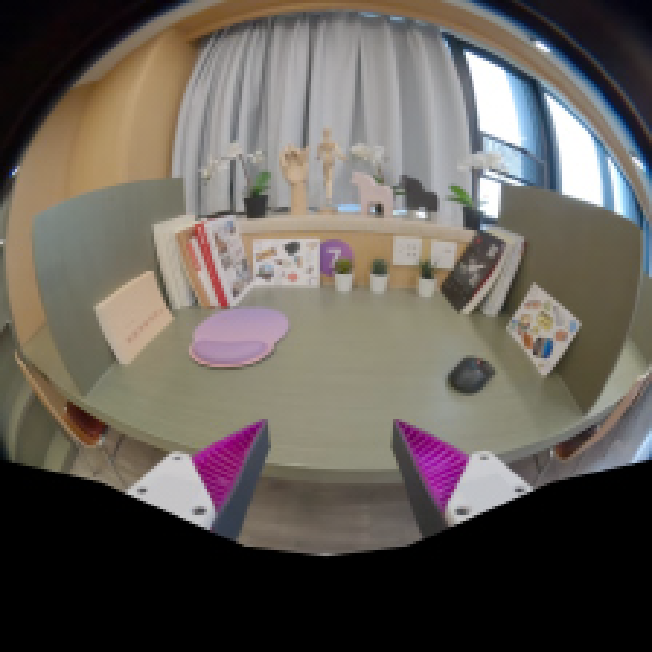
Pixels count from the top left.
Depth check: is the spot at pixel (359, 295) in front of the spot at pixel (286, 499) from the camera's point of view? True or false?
true

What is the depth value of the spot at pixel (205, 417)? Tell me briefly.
34.5 cm from the camera.

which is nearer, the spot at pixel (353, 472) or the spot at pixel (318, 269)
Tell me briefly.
The spot at pixel (353, 472) is the nearer one.

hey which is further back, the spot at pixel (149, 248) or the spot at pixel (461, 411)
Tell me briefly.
The spot at pixel (149, 248) is deeper.

